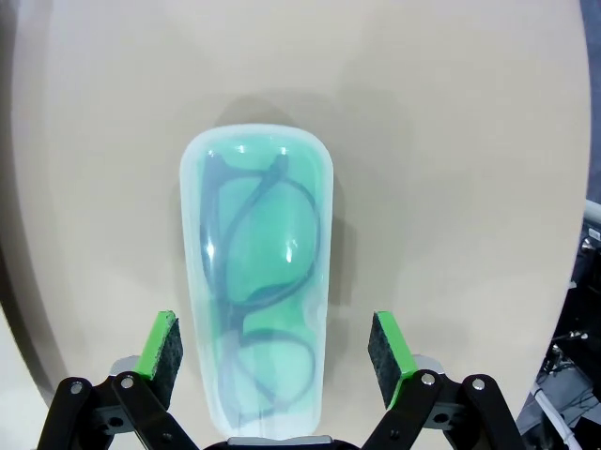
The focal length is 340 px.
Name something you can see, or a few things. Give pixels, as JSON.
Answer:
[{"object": "pale mint-green glasses case", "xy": [255, 282]}]

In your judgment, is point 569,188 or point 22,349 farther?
point 22,349

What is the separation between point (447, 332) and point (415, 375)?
0.304ft

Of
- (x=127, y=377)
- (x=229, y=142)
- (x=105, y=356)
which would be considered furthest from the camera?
(x=105, y=356)

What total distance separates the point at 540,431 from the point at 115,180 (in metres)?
2.17

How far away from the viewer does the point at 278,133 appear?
0.13 m

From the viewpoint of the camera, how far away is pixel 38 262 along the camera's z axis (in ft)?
0.54

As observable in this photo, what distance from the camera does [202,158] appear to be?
128 millimetres

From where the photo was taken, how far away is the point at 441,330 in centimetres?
17.7

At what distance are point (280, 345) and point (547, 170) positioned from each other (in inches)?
6.64

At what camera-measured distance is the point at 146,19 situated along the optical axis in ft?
0.43

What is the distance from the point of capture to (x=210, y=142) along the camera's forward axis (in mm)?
130

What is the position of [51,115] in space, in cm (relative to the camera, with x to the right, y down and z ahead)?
(-13.5, -6.3, 14.1)

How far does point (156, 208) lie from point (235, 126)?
5.7 centimetres

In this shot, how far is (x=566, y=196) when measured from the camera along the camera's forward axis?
155 mm

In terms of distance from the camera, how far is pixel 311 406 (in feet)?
0.55

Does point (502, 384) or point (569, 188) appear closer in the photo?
point (569, 188)

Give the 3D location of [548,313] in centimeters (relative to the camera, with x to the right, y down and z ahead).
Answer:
(16.2, 5.3, 17.6)
